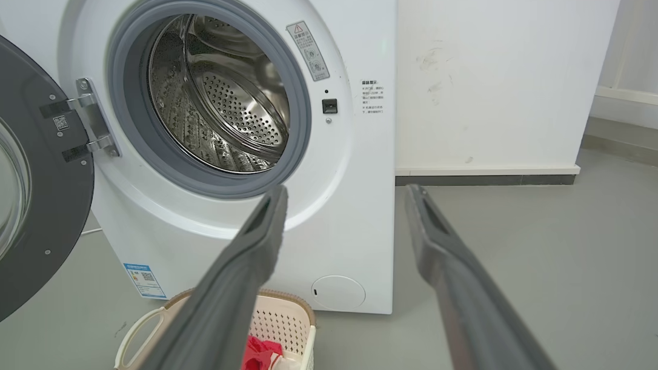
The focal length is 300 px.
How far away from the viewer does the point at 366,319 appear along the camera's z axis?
685 millimetres

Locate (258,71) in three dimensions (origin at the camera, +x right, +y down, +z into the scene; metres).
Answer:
(-0.197, -0.318, 0.831)

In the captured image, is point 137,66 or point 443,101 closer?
point 137,66

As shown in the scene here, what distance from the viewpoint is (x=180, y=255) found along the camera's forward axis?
0.65 m

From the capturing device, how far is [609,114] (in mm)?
1292

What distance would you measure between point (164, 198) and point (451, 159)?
3.009ft

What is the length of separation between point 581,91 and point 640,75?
0.58 m

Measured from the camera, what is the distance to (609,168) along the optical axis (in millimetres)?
1126

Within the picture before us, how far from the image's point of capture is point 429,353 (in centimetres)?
60.3

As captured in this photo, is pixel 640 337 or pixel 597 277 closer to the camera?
pixel 640 337

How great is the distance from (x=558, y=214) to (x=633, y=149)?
2.084 feet

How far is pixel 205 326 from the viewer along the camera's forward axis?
63mm

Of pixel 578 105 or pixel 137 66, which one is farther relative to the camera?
pixel 578 105

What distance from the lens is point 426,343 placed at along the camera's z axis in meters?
0.62

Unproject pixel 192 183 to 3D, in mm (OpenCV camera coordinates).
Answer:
(-260, -3, 575)

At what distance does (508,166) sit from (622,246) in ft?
1.33

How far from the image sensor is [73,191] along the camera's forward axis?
501 mm

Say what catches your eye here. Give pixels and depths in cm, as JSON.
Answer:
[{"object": "door", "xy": [46, 161], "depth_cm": 46.2}, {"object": "white wall", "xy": [500, 53], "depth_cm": 88.9}]
